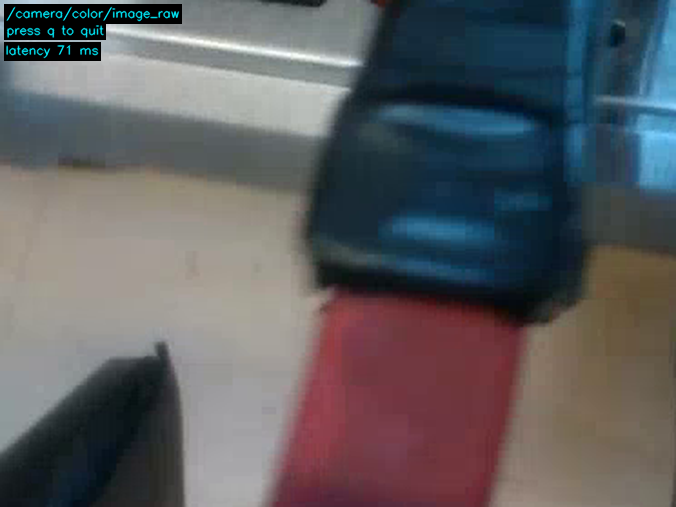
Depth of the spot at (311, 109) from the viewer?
about 23.0 cm
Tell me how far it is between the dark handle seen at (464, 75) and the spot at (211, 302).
about 17.2 cm
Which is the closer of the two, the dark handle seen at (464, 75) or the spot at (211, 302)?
the dark handle seen at (464, 75)
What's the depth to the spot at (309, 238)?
about 11.6 cm
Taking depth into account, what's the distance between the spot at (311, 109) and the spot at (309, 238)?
about 11.7 cm
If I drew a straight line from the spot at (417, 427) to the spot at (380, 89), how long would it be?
about 3.6 cm
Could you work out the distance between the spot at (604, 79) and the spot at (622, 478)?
about 9.3 cm
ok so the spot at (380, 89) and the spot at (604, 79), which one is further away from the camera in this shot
the spot at (604, 79)
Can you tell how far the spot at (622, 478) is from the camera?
about 25.0 cm
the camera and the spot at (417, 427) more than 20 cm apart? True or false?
false
